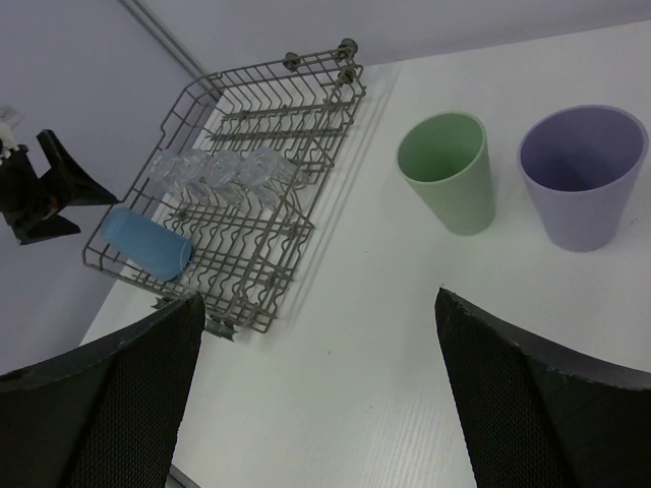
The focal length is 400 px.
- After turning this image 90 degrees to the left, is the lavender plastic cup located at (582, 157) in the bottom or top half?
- Top
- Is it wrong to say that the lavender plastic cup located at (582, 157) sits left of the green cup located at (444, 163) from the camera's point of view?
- Yes
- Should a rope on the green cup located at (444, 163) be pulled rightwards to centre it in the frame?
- No
